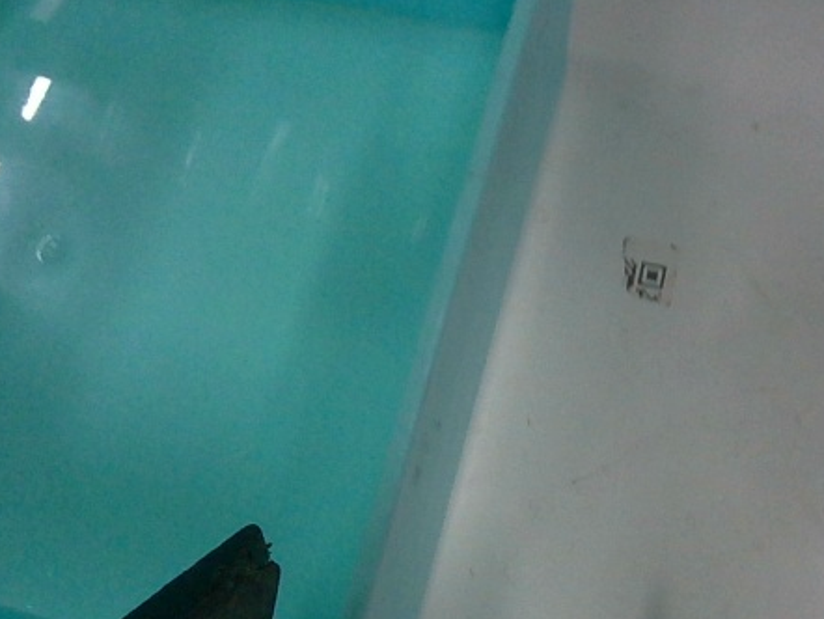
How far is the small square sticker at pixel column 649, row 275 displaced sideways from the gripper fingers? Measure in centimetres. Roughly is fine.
Right 3 centimeters.

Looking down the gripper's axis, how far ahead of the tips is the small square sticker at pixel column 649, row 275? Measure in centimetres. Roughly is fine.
About 14 centimeters.

